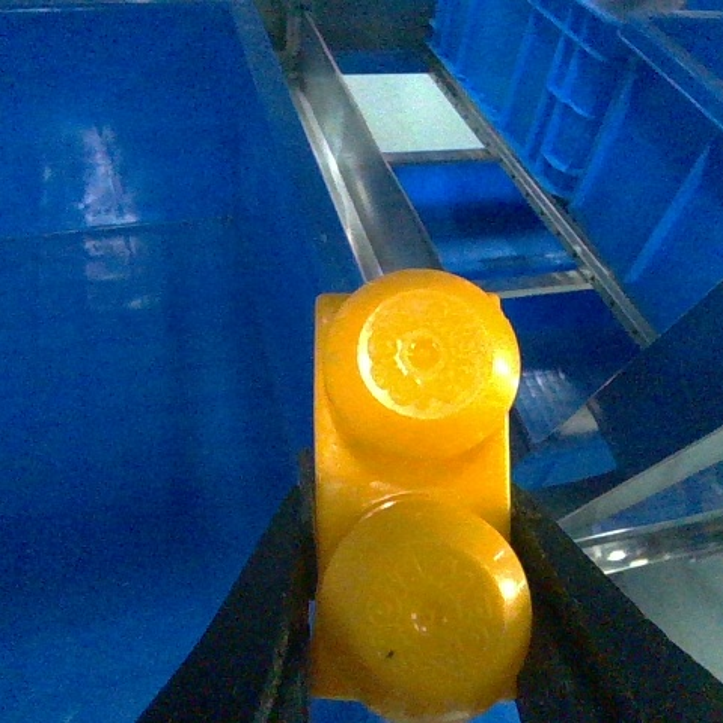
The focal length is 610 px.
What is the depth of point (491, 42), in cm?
65.8
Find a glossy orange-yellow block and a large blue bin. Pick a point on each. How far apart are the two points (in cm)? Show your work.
Glossy orange-yellow block: at (420, 633), depth ≈ 7.4 cm
Large blue bin: at (100, 241), depth ≈ 46.2 cm
Gap across the image ≈ 24.0 cm
Depth gap = 46.2 − 7.4 = 38.8 cm
Distance = √(gap across the image² + depth gap²) = √(24.0² + 38.8²) = 45.6 cm
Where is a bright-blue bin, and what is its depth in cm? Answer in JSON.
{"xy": [705, 157], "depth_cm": 40.0}
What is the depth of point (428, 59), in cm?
81.7
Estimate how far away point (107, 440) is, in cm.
36.8
